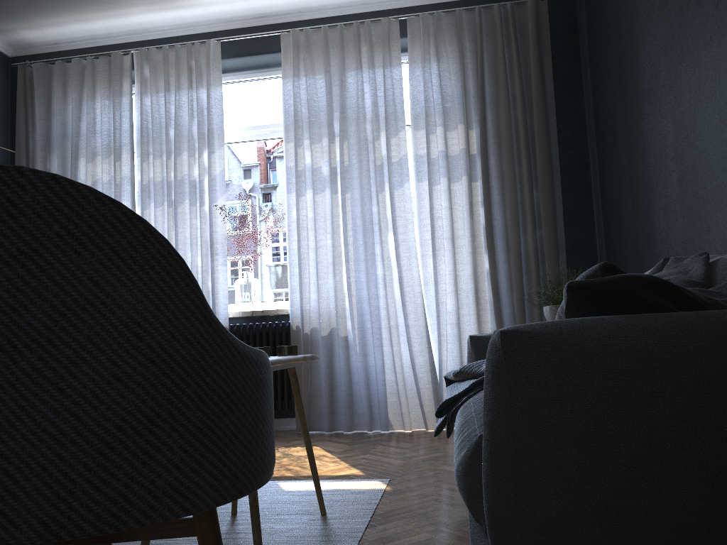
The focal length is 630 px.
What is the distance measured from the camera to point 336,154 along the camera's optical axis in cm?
426

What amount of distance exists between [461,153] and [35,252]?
3.67 m

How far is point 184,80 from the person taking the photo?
4.52 meters

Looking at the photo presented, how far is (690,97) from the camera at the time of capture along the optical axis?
7.97ft

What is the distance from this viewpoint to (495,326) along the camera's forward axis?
4044mm

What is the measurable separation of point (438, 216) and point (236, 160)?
1707 mm

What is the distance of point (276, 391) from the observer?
14.2 feet

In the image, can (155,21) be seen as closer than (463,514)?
No

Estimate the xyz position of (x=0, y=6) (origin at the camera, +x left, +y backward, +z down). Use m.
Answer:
(2.50, -4.33, -1.90)

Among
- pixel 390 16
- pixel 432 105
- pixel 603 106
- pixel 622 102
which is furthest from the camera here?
pixel 390 16

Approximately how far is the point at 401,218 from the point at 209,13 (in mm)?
2092

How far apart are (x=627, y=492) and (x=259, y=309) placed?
12.7 ft

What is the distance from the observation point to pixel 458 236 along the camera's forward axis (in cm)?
409

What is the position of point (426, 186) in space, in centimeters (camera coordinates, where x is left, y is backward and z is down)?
(-42, -418, -63)

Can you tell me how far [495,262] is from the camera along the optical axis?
159 inches

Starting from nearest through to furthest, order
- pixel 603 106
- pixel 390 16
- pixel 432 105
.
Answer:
pixel 603 106, pixel 432 105, pixel 390 16

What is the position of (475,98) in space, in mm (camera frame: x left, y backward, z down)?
(-744, -4191, -1227)

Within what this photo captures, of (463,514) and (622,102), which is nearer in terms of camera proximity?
(463,514)

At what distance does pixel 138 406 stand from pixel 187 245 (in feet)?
12.3

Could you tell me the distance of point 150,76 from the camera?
178 inches

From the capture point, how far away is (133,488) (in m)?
0.80

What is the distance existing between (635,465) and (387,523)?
135 cm
